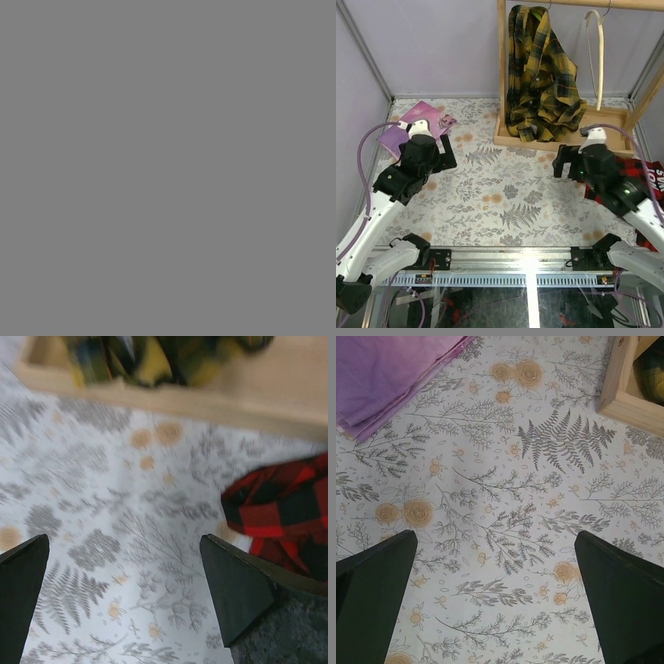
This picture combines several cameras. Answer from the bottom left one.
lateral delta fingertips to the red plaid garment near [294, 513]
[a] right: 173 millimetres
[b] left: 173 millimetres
a
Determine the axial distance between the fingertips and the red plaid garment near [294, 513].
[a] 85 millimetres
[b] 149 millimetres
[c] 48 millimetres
a
